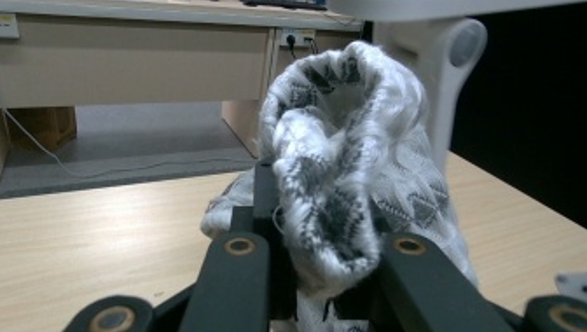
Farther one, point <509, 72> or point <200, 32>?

I think point <200, 32>.

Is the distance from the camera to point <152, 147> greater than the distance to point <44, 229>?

Yes

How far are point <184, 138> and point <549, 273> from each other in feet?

Straight line: 6.2 feet.

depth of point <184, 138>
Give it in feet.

Looks like 6.9 feet.

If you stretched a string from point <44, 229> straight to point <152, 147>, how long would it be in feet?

My estimate is 5.3 feet.

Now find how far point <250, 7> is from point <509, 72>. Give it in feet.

Estimated: 3.5 feet.

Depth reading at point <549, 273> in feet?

Around 1.6 feet.

